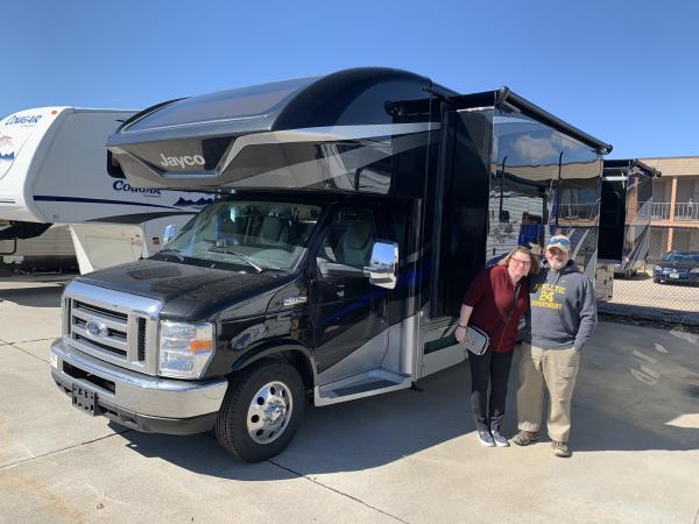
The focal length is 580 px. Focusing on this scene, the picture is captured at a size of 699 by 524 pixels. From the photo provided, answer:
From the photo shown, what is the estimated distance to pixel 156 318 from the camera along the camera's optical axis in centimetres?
383

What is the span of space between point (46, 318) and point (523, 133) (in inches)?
297

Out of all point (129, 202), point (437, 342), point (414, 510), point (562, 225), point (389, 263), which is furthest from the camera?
point (129, 202)

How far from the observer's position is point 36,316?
9.23 metres

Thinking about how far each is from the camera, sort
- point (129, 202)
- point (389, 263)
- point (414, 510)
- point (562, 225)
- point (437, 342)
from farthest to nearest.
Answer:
point (129, 202) > point (562, 225) > point (437, 342) > point (389, 263) > point (414, 510)

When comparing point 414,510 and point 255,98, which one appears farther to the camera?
point 255,98

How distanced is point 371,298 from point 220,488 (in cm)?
198

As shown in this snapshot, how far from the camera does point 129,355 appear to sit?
156 inches

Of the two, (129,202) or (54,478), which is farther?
(129,202)

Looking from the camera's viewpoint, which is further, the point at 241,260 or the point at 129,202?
the point at 129,202

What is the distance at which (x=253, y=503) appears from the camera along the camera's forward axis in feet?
12.3

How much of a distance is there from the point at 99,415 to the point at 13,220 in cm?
734

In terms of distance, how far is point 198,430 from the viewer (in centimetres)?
390

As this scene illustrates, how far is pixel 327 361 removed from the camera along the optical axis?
477cm

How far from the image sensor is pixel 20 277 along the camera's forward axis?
11.1 meters

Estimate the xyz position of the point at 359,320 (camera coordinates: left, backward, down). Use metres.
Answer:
(-0.08, -5.01, 0.50)

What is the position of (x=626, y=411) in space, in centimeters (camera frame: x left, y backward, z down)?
(-281, -592, 152)

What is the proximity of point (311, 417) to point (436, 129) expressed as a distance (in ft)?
9.24

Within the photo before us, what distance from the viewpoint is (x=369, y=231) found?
5.17 m

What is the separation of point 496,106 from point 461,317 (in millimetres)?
1909

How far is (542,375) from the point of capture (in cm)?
480

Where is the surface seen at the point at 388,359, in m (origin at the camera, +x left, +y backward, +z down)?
(-0.36, -5.42, 0.90)

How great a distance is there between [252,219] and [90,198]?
222 inches
